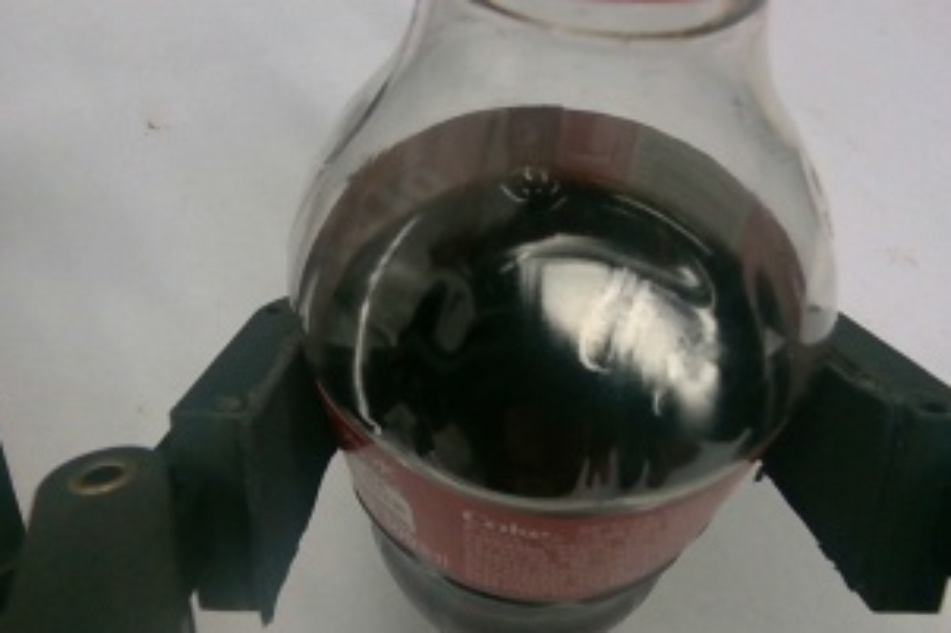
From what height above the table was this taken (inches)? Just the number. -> 7.4
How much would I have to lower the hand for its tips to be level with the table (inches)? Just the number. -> 3.6
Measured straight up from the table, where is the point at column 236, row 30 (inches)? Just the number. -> 0.0
